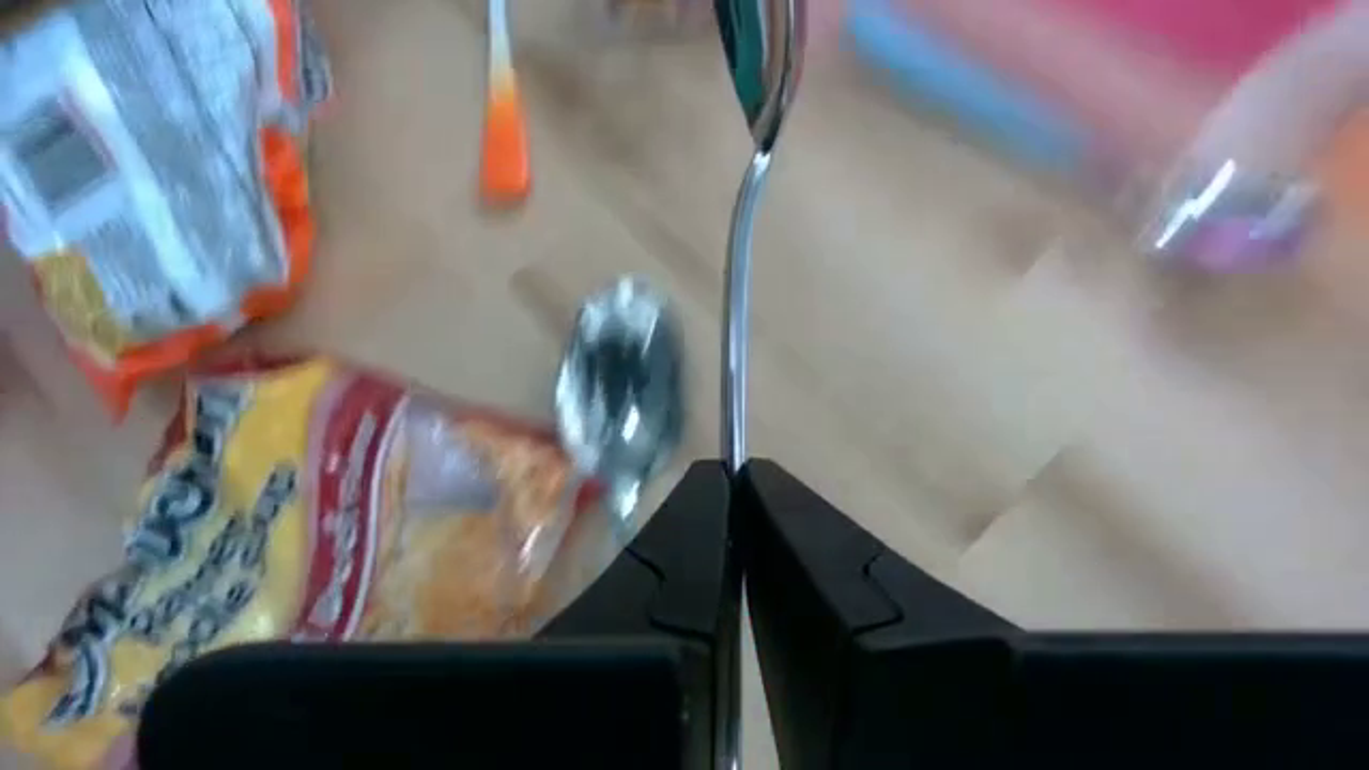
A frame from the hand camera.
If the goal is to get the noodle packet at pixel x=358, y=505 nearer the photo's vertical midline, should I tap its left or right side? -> left
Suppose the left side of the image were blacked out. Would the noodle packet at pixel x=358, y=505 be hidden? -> yes
